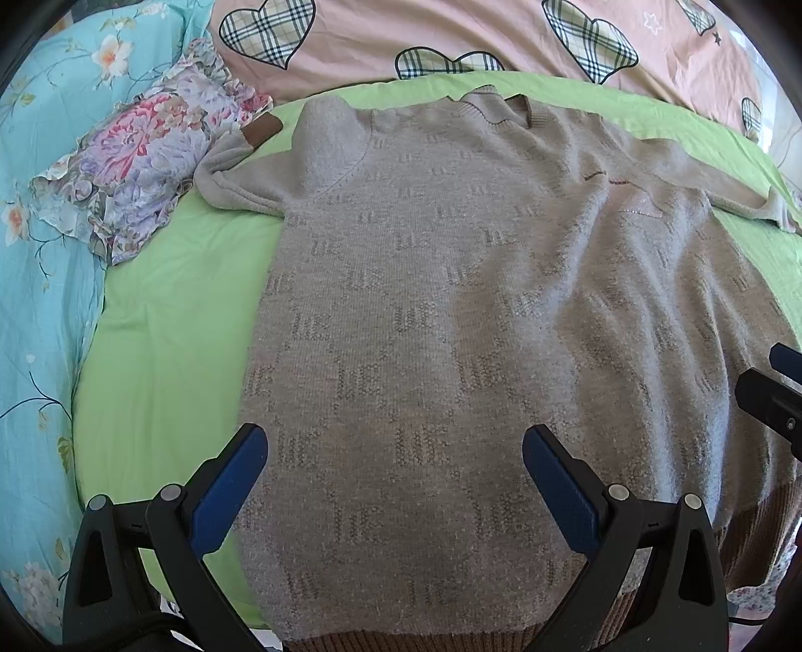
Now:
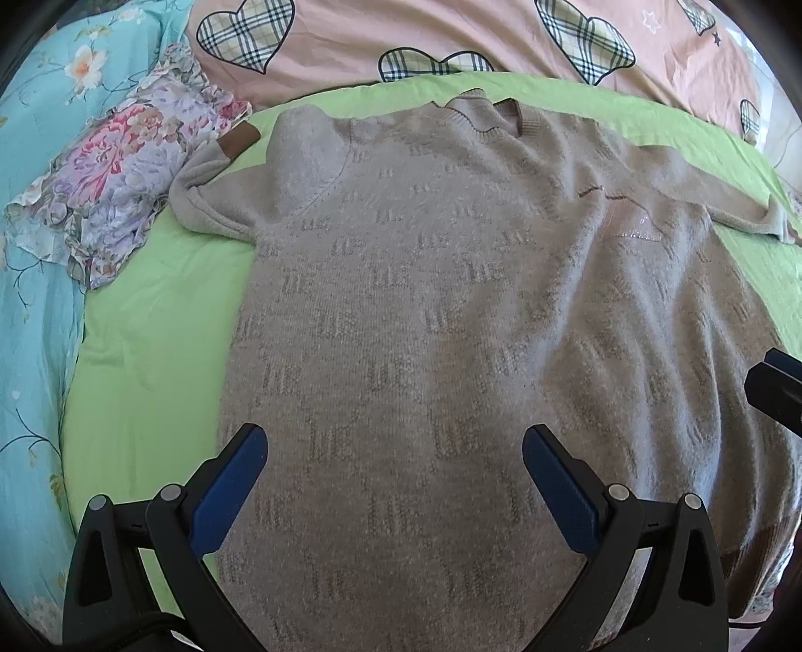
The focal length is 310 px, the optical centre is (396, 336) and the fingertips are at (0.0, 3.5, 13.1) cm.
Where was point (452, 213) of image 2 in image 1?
[468, 191]
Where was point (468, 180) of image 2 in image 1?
[482, 164]
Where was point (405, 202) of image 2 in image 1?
[424, 182]
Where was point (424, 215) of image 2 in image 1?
[442, 192]
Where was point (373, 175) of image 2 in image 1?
[393, 159]
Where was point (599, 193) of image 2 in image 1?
[603, 177]
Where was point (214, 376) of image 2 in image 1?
[242, 329]
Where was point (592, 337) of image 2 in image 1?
[599, 292]
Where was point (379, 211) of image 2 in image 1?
[401, 189]
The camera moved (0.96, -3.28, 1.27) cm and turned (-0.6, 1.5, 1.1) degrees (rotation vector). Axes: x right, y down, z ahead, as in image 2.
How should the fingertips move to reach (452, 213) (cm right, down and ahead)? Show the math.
Same point in image 1: (468, 191)
Lens distortion: too large to triangulate
Estimated depth ~ 22.9 cm
Right of the camera ~ 4.5 cm
Down from the camera ~ -9.7 cm
Offset = (right, down, depth) - fingertips = (4.5, -9.7, 22.9) - (0.0, 3.5, 13.1) = (4.5, -13.2, 9.8) cm
Between the fingers? no
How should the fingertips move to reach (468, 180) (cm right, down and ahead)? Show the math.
Same point in image 1: (482, 164)
Lens distortion: too large to triangulate
Estimated depth ~ 25.0 cm
Right of the camera ~ 6.6 cm
Down from the camera ~ -14.1 cm
Offset = (right, down, depth) - fingertips = (6.6, -14.1, 25.0) - (0.0, 3.5, 13.1) = (6.6, -17.6, 11.9) cm
Between the fingers? no
